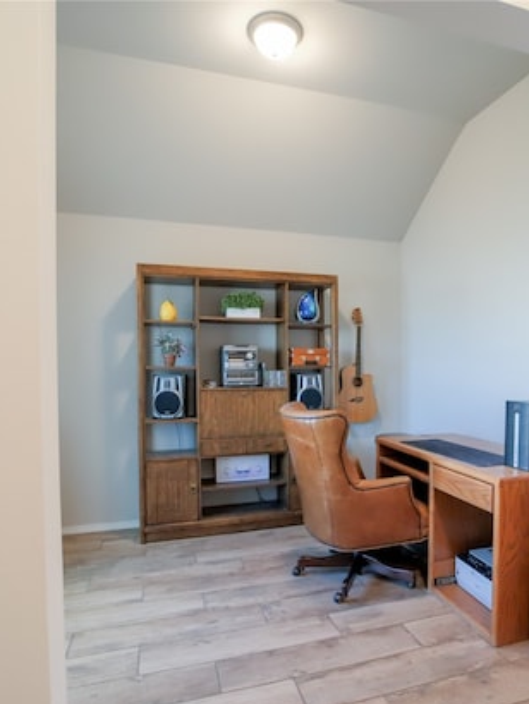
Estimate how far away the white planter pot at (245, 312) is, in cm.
311.9
